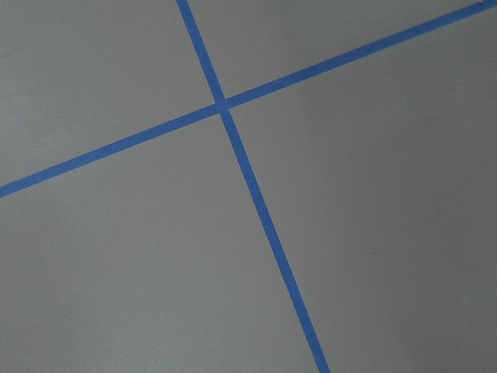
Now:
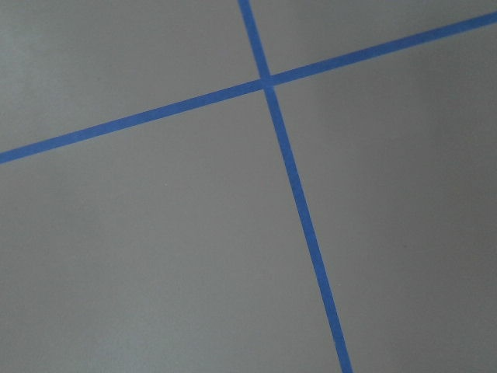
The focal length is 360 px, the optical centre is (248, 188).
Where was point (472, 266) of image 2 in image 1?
[442, 266]
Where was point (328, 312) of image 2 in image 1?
[305, 327]
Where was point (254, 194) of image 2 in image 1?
[220, 216]
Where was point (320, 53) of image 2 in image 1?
[271, 72]
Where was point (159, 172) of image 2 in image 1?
[125, 203]
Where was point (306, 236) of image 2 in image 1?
[275, 253]
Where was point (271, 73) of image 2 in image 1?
[226, 96]
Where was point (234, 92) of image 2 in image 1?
[191, 119]
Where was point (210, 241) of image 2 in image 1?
[181, 266]
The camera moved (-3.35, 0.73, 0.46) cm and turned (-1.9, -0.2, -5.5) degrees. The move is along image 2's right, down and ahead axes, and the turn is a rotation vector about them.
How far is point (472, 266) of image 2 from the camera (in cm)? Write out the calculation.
Match in image 1: (442, 266)
Lens distortion: small
With the camera's turn undone = (442, 266) rotated by (1.9, 0.2, 5.5) degrees = (434, 272)
Shift in x = 434 − 472 = -38 px
Pixels from centre = 434 − 248 = 186 px
Depth = (focal length × move right − pixels from centre × move ahead) / shift = (360 × (-3.35) − 186 × 0.46) / (-38) = (-1206 − 85.56) / (-38) = -1291.56 / (-38) = 34.0 cm
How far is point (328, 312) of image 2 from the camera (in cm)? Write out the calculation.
Match in image 1: (305, 327)
Lens distortion: small
With the camera's turn undone = (305, 327) rotated by (1.9, 0.2, 5.5) degrees = (293, 318)
Shift in x = 293 − 328 = -35 px
Pixels from centre = 293 − 248 = 45 px
Depth = (focal length × move right − pixels from centre × move ahead) / shift = (360 × (-3.35) − 45 × 0.46) / (-35) = (-1206 − 20.7) / (-35) = -1226.7 / (-35) = 35.0 cm
